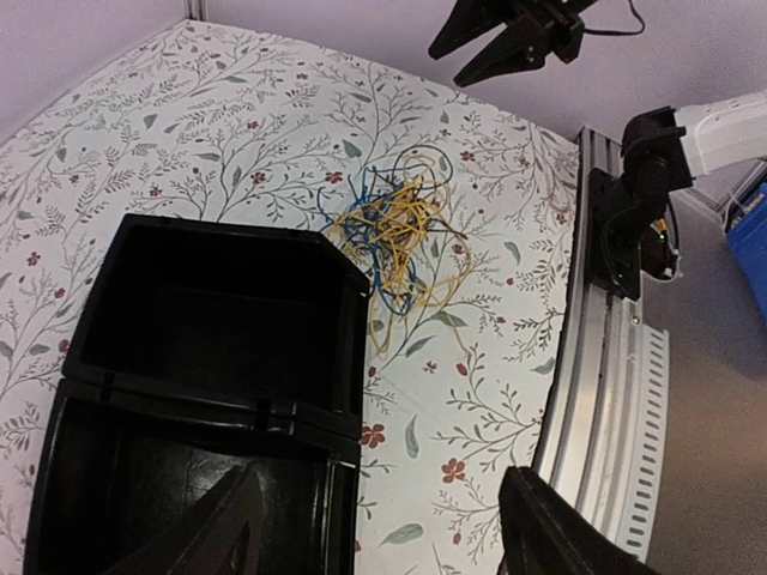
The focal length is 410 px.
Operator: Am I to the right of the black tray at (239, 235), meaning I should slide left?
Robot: Yes.
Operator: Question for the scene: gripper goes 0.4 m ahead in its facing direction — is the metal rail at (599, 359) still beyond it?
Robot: No.
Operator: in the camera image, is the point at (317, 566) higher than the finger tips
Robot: No.
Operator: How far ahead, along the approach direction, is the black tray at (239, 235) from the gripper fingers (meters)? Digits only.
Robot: 0.175
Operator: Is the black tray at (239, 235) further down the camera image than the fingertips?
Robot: No.
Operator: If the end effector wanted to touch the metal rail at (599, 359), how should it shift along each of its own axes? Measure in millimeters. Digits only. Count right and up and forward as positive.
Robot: +199, -119, +207
